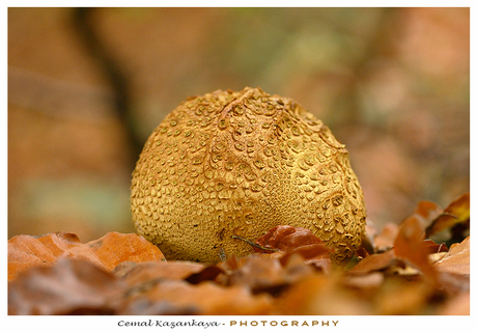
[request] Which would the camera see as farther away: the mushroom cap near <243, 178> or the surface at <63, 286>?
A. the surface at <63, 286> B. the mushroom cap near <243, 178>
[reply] B.
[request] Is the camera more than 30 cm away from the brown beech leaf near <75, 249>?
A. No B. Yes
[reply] A.
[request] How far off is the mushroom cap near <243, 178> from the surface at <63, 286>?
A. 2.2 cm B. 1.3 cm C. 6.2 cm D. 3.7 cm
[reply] C.
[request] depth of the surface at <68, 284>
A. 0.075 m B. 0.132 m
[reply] B.
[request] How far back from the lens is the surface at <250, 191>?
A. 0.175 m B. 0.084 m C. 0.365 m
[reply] A.
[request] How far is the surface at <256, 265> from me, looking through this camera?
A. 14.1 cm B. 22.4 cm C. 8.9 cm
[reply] A.
